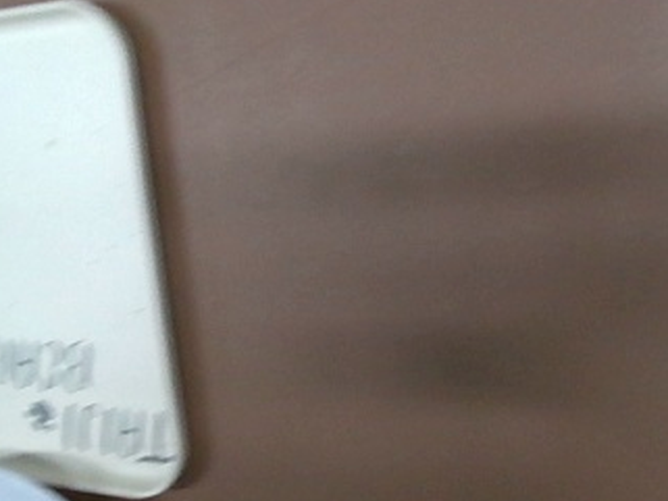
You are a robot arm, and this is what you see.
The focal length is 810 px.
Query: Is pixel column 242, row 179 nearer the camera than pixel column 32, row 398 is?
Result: Yep.
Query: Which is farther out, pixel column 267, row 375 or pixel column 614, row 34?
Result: Pixel column 267, row 375.
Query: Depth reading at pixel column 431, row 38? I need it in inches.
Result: About 13.4 in.
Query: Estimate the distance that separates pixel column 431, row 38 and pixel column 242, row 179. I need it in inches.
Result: About 4.6 in.
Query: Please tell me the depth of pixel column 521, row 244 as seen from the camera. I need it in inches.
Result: About 13.3 in.
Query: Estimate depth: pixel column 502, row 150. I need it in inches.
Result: About 13.1 in.
